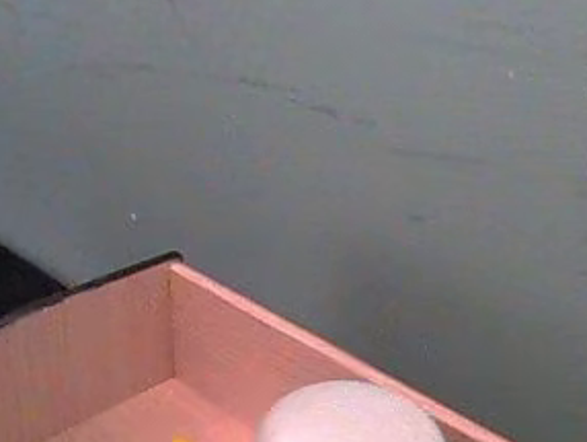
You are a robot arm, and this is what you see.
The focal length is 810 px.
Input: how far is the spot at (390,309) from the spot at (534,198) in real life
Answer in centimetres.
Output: 9.6 centimetres
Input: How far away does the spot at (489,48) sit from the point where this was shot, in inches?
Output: About 11.8 inches.
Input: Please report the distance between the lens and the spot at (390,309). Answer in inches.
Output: Maybe 14.7 inches.
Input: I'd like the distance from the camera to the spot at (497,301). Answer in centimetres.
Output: Roughly 32.9 centimetres from the viewpoint.
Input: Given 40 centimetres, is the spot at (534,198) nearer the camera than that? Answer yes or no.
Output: yes
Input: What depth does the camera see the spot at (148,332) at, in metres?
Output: Estimated at 0.319 metres.
